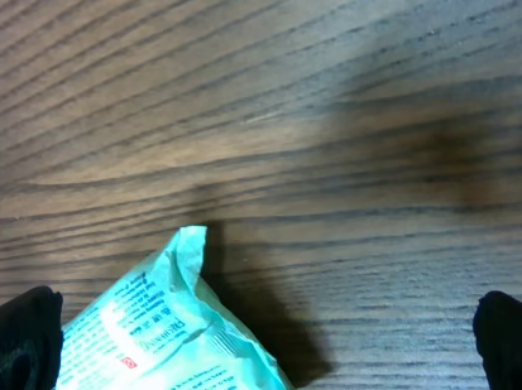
gripper approach distance the green packet @ [156, 337] ... 2.3 cm
left/right shift for the green packet @ [156, 337] ... Left 4.0 cm
